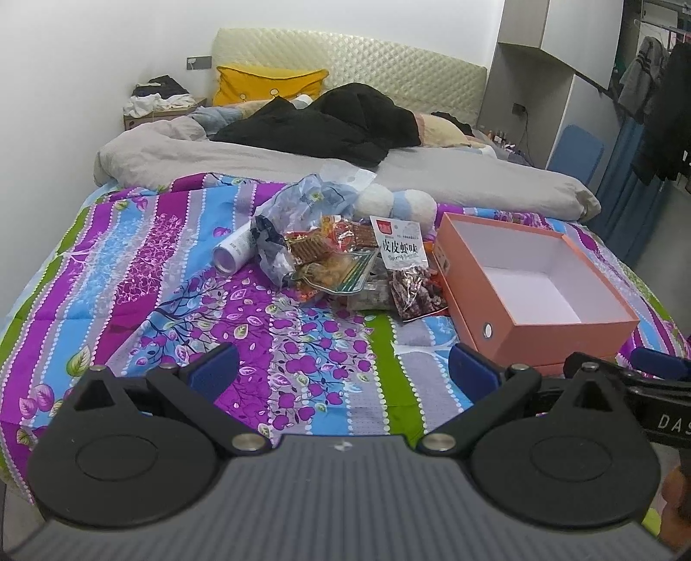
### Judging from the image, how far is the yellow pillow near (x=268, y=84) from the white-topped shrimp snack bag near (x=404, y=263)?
About 157 centimetres.

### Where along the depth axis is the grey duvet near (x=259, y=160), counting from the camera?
About 81 centimetres.

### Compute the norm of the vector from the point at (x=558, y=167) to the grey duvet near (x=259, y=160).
About 192 centimetres.

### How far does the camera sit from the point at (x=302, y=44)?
About 159 centimetres.

